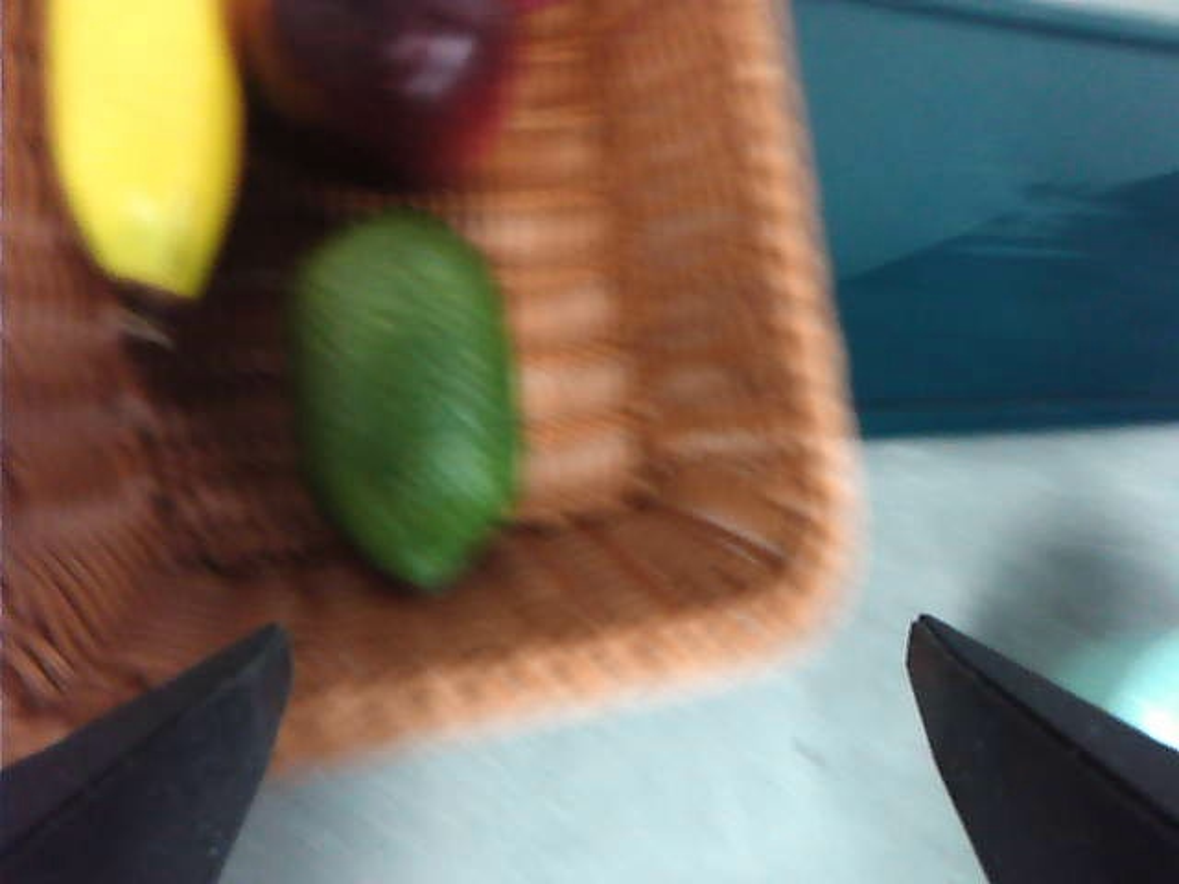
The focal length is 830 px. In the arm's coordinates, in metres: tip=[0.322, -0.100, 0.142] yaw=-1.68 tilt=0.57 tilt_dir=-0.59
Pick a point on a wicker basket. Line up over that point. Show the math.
Wicker basket: pixel (640, 207)
Spot straight below the gripper: (515, 612)
Error right in the picture ≈ 0.040 m
Error up in the picture ≈ 0.114 m
Picture right, in the arm's axes = (cos(yaw), sin(yaw)) = (cos(-1.68), sin(-1.68)) = (-0.109, -0.994)
Picture up, in the arm's axes = (-sin(yaw), cos(yaw)) = (0.994, -0.109)
Move = error right × picture right + error up × picture up = 0.040 × (-0.109, -0.994) + 0.114 × (0.994, -0.109) = (0.109, -0.052) m
Target = tip + move = (0.322, -0.100) + (0.109, -0.052) = (0.431, -0.152) m
Length of the move = √(0.109² + (-0.052)²) = 0.121 m
Lined up already (within 0.02 m)? 0.121 ≥ 0.02, so no
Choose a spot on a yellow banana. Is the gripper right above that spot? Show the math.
Yellow banana: pixel (144, 91)
Spot straight below the gripper: (515, 612)
Error right in the picture ≈ -0.083 m
Error up in the picture ≈ 0.111 m
Picture right, in the arm's axes = (cos(yaw), sin(yaw)) = (cos(-1.68), sin(-1.68)) = (-0.109, -0.994)
Picture up, in the arm's axes = (-sin(yaw), cos(yaw)) = (0.994, -0.109)
Move = error right × picture right + error up × picture up = -0.083 × (-0.109, -0.994) + 0.111 × (0.994, -0.109) = (0.119, 0.070) m
Target = tip + move = (0.322, -0.100) + (0.119, 0.070) = (0.441, -0.030) m
Length of the move = √(0.119² + 0.070²) = 0.138 m
Lined up (within 0.02 m)? 0.138 ≥ 0.02, so no
